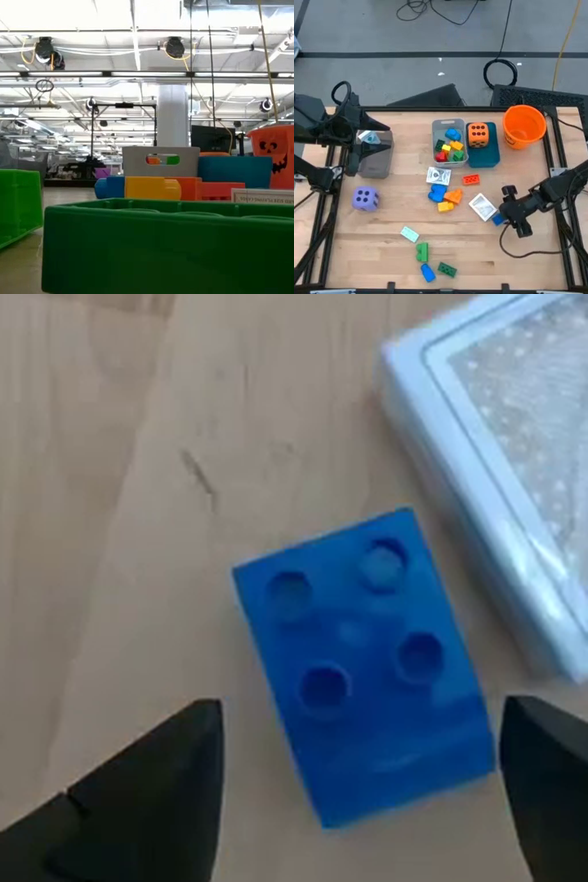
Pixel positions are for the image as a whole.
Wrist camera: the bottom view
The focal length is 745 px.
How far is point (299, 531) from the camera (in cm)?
14.2
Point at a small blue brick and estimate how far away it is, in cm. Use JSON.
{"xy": [368, 662], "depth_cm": 11.8}
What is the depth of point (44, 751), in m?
0.140
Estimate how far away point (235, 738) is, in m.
0.138
